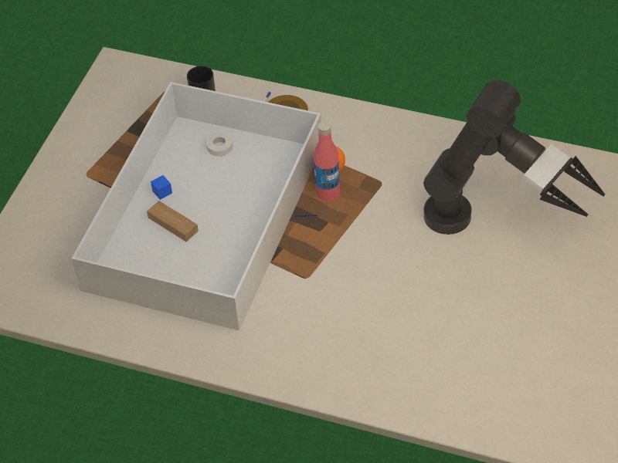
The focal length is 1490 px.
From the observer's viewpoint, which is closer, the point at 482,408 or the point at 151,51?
the point at 482,408

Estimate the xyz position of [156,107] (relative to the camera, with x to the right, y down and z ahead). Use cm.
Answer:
(-37.9, -30.8, 371.3)

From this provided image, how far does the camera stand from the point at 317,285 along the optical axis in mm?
3483

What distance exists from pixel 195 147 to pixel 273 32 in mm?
1692

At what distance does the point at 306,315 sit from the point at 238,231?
0.305 metres

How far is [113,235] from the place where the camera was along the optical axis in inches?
141.87

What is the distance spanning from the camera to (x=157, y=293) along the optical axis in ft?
11.163

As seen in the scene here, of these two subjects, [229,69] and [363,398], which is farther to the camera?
[229,69]

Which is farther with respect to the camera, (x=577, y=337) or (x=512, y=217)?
(x=512, y=217)

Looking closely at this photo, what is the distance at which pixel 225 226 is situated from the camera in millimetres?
3606

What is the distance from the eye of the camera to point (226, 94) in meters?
3.732

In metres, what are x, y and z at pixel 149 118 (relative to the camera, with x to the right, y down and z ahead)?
(-0.412, -0.292, 3.859)

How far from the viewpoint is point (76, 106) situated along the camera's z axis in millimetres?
3903

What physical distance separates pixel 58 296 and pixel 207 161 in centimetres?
53.0

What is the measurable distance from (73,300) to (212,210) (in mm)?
410

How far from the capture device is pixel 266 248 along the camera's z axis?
136.86 inches

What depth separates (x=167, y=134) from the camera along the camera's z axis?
150.17 inches
